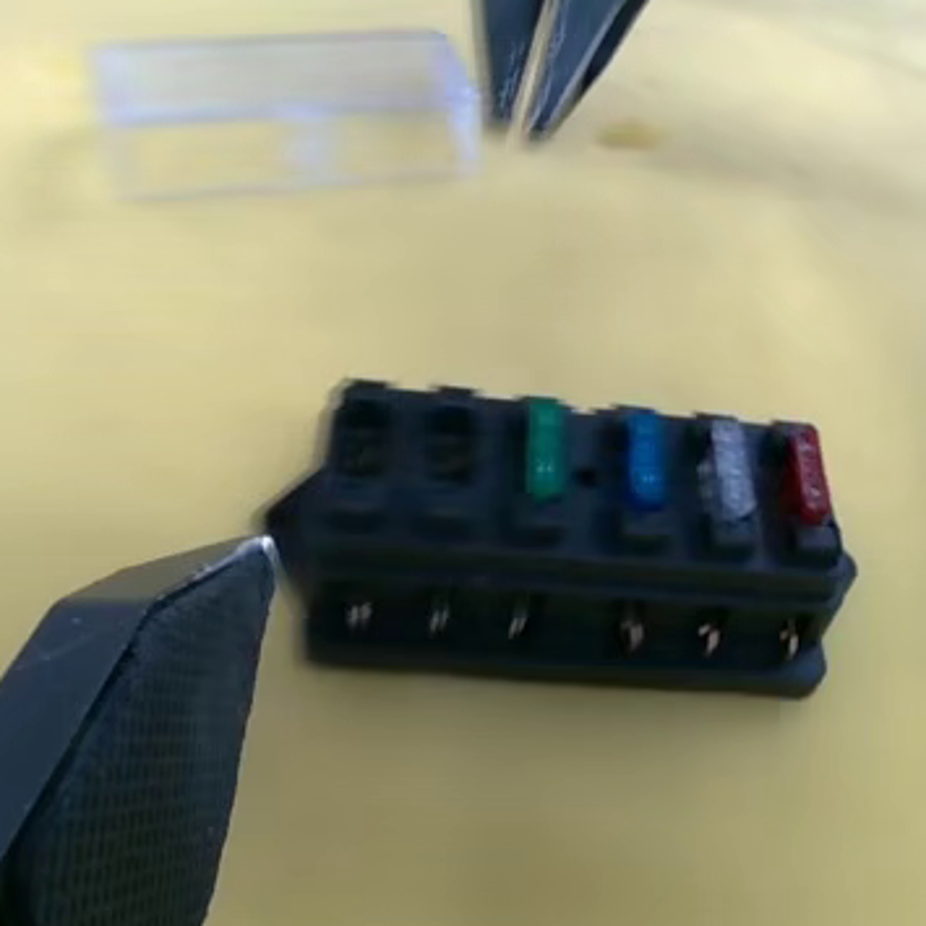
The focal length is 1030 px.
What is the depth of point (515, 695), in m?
0.184
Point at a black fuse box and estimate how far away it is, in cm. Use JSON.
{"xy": [533, 538], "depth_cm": 16.9}
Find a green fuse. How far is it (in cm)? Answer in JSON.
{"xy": [543, 416], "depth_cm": 17.8}
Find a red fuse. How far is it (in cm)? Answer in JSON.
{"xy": [804, 473], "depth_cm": 17.8}
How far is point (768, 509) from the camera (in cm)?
18.0
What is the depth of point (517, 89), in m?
0.132
